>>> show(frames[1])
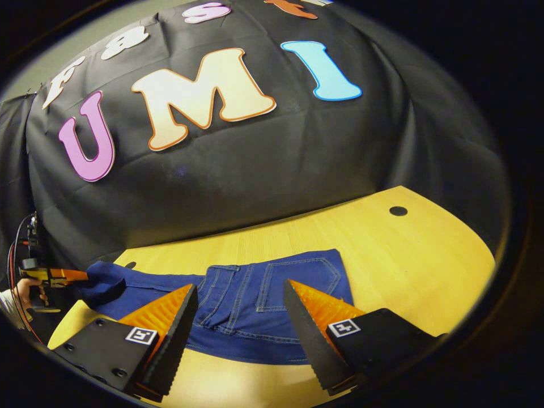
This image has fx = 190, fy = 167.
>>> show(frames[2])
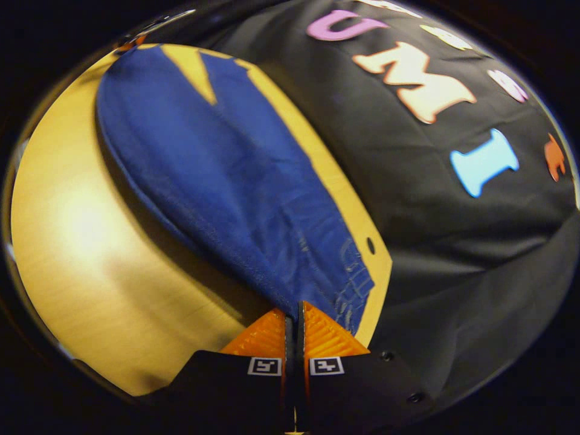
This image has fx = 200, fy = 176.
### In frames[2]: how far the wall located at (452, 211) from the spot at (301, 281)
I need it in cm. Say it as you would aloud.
fifty-seven centimetres

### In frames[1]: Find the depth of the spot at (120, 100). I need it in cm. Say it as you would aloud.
thirty-two centimetres

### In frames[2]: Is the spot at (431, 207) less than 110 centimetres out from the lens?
yep

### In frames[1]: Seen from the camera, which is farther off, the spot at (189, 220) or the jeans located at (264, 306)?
the spot at (189, 220)

